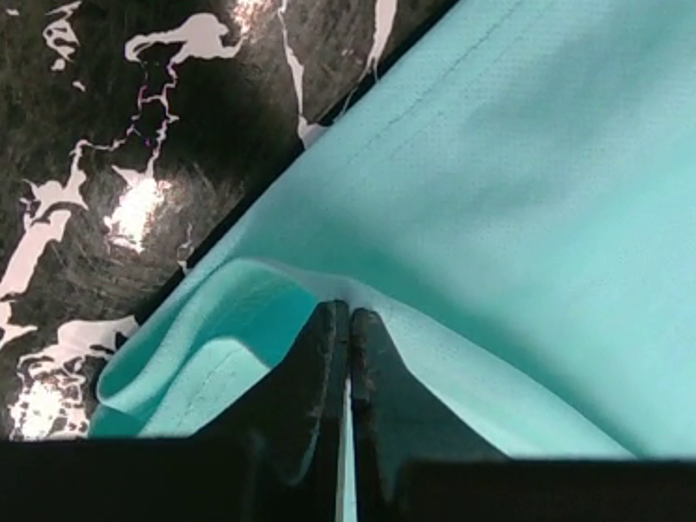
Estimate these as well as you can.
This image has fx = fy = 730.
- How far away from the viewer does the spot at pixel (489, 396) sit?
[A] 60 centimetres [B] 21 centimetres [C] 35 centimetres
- [B]
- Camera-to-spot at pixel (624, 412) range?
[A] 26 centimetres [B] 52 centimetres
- [A]
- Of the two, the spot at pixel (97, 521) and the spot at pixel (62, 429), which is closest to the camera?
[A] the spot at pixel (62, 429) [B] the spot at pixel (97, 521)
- [B]
